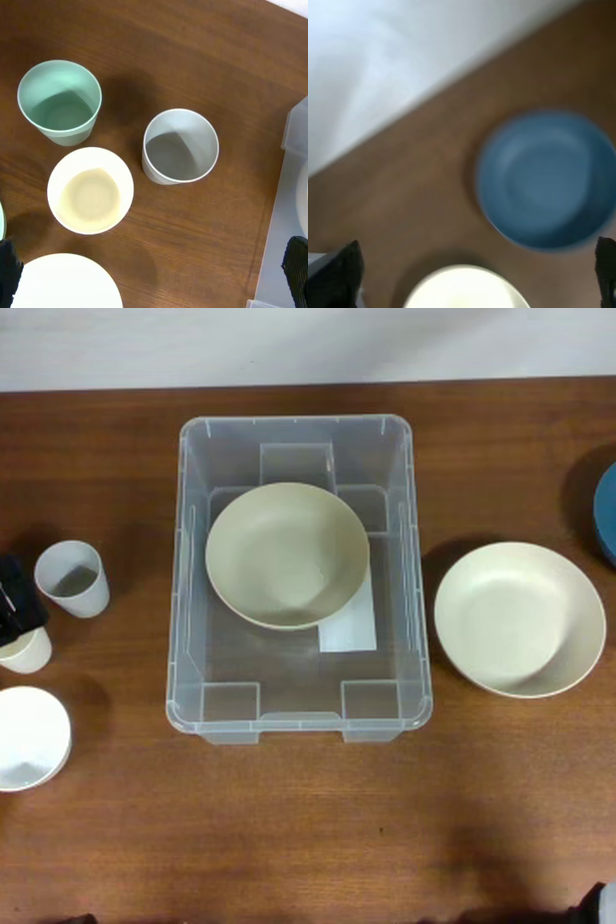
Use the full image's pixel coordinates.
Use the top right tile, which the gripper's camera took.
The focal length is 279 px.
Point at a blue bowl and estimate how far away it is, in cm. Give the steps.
Location: (551, 181)
Edge pixels: (487, 217), (611, 143)
Size in the image = √((611 − 487)² + (217 − 143)²) = 144 px
Actual size ≈ 19.9 cm
Depth = focal length × actual size ÷ size in the image = 279 × 19.9 ÷ 144 = 38.6 cm
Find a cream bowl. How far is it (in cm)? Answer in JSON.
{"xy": [467, 289], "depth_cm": 41.7}
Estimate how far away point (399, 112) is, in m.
0.524
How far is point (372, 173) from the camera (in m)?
0.510
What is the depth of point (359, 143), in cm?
53.4
